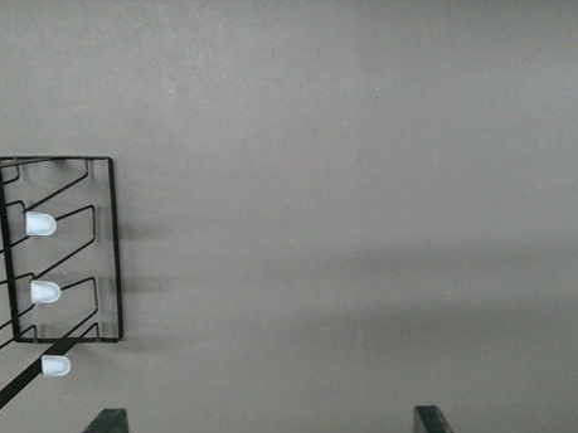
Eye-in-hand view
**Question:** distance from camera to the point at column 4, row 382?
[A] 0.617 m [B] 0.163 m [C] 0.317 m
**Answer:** A

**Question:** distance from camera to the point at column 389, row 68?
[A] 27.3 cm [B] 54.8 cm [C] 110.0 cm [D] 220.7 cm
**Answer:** B

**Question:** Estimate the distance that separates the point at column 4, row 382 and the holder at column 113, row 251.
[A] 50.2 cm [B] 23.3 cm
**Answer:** B

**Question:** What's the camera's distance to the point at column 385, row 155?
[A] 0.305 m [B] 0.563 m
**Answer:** B

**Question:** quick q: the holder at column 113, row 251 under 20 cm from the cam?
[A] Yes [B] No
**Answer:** B

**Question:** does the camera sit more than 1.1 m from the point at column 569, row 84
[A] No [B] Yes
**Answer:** A

